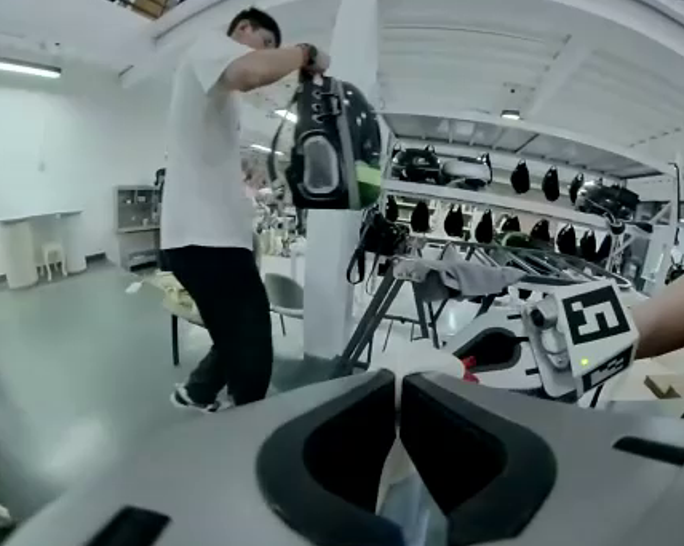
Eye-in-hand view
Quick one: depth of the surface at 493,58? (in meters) about 1.44 meters
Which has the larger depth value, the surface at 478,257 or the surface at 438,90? the surface at 438,90
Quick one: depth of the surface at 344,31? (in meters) about 1.00 meters
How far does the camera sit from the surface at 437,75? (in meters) about 2.03 meters
